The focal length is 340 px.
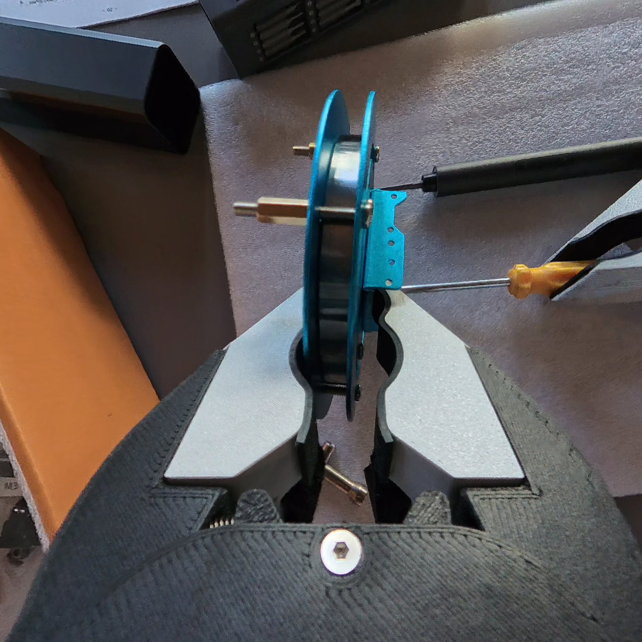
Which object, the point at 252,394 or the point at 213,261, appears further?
the point at 213,261

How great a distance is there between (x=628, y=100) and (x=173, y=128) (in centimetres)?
26.2

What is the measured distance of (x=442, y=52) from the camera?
0.647ft

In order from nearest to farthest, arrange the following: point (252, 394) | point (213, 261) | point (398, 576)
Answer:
1. point (398, 576)
2. point (252, 394)
3. point (213, 261)

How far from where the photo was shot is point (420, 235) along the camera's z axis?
19.3 centimetres

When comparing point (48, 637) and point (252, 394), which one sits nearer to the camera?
point (48, 637)

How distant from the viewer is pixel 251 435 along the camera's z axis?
74 mm

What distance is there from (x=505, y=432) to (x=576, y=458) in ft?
0.042

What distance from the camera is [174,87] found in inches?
7.82

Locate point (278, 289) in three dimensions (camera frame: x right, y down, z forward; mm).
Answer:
(-24, -19, 206)

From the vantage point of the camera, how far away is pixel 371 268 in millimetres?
112

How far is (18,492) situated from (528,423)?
0.259 m

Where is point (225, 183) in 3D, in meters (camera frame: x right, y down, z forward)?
(-0.057, -0.085, 0.215)

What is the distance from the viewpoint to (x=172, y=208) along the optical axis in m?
0.221

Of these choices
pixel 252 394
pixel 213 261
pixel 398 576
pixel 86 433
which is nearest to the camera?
pixel 398 576

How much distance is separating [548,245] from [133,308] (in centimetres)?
24.7

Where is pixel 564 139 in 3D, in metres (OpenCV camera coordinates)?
(0.140, -0.104, 0.182)

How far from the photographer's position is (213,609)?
0.047 meters

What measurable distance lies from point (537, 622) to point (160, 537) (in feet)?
0.184

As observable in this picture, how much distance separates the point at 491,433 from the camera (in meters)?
0.069

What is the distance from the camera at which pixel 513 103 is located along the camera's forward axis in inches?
7.42

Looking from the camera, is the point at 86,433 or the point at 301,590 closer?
the point at 301,590

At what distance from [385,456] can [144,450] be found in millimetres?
49
